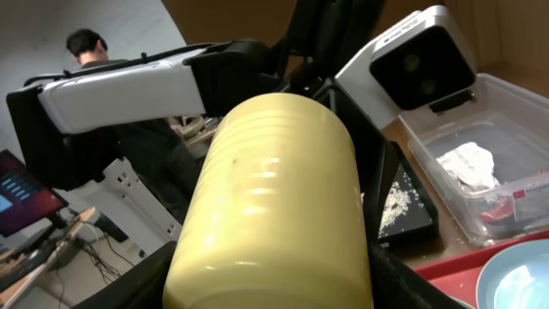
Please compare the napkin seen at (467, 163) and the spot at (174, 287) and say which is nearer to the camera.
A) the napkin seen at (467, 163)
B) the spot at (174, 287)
B
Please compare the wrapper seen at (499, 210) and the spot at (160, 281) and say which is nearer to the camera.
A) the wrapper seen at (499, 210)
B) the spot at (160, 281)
B
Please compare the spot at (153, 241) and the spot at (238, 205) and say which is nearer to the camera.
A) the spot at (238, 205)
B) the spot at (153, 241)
A
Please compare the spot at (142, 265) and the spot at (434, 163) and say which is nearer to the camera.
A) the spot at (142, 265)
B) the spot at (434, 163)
A
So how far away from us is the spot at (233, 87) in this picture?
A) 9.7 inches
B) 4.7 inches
A
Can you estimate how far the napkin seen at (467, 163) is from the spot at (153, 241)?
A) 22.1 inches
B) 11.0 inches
A
